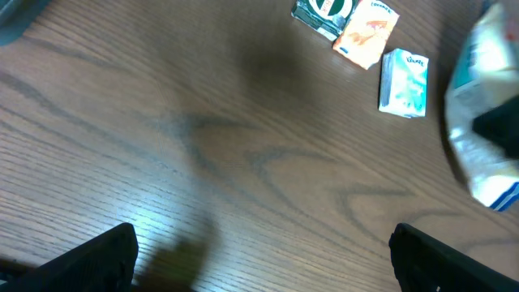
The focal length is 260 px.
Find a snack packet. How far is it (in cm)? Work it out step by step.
Pixel: (361, 41)
Edges: (349, 21), (385, 42)
Apparent size = sqrt((385 - 349)^2 + (42 - 21)^2) = 42 px
Physical size: about 5.0 cm
Distance = focal length * physical size / apparent size = 260 * 5.0 / 42 = 31.0 cm
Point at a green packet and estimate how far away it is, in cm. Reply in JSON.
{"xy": [323, 13], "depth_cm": 29.0}
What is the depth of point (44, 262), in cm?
23.0
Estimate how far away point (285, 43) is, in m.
0.303
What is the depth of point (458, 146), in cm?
32.9
